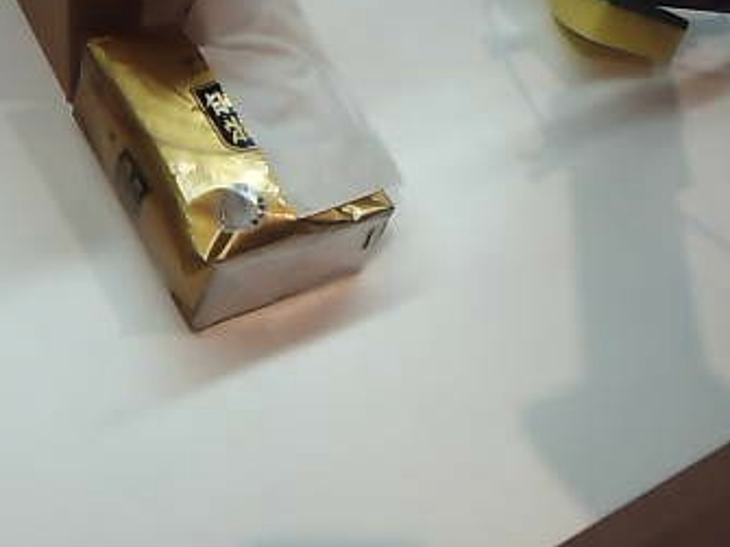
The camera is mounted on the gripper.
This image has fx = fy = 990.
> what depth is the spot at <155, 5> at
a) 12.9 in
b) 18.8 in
b) 18.8 in
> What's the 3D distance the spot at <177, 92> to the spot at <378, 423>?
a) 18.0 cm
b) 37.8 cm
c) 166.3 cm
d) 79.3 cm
a) 18.0 cm
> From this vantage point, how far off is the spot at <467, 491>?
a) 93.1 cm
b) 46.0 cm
b) 46.0 cm
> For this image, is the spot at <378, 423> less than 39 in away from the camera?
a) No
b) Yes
b) Yes
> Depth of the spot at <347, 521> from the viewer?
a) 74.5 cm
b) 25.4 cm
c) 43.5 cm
c) 43.5 cm
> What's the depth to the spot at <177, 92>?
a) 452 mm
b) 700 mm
a) 452 mm
